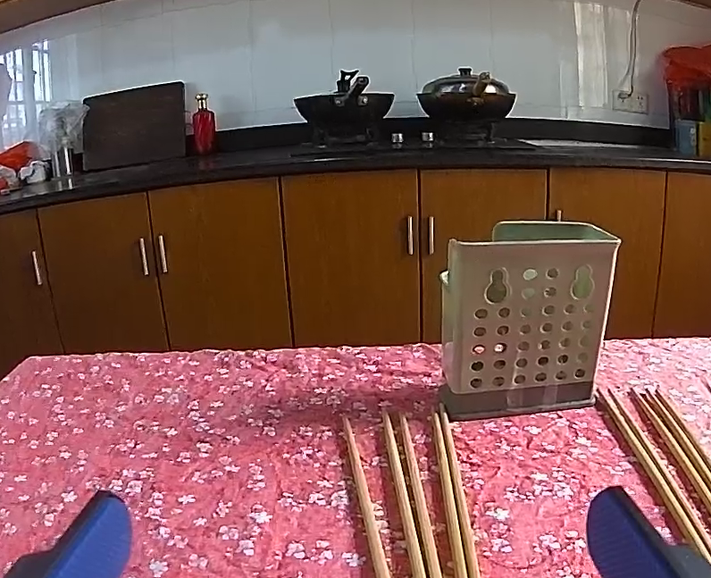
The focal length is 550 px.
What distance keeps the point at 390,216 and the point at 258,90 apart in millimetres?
823

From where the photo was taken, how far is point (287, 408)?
452mm

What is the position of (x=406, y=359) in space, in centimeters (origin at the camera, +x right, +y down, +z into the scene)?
(5.0, 6.9, 53.3)

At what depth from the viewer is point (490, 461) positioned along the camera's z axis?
366 mm

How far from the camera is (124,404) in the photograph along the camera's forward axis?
0.46m

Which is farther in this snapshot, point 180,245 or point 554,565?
point 180,245

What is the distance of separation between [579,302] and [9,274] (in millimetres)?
1710

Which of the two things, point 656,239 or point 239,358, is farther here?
point 656,239

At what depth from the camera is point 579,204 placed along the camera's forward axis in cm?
153.4

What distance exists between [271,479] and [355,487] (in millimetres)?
58

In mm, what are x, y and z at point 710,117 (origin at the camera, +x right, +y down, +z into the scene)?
(1402, -723, 1788)

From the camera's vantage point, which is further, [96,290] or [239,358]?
[96,290]

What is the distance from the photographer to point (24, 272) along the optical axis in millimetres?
1524

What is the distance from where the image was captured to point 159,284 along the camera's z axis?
5.104ft

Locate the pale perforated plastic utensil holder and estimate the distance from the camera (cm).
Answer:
(531, 318), 39.9 cm

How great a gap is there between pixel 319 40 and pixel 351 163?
0.73m

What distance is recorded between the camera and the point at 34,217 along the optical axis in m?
1.48

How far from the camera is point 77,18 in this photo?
182.8 cm
